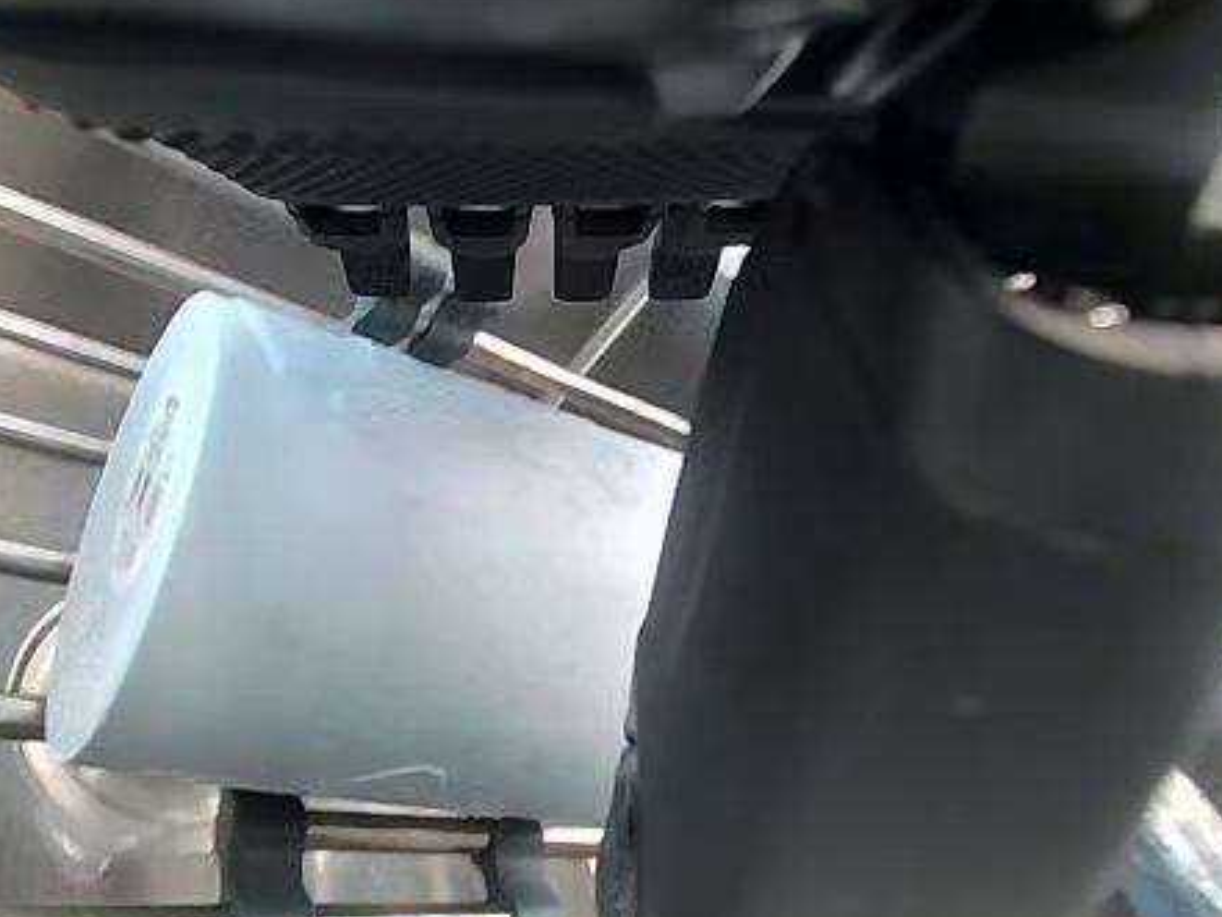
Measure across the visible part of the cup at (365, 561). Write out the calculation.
Real size ≈ 6.2 cm
Edges: (318, 791), (407, 363)
Size in the image = √((407 − 318)² + (791 − 363)²) = 437 px
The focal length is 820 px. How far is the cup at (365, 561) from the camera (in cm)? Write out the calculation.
Depth = focal length × real size ÷ size in the image = 820 × 6.2 ÷ 437 = 11.6 cm
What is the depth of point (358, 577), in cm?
10.6
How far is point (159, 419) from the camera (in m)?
0.115
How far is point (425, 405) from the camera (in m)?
0.115
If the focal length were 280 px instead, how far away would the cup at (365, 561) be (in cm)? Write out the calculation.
Depth = focal length × real size ÷ size in the image = 280 × 6.2 ÷ 437 = 4.0 cm
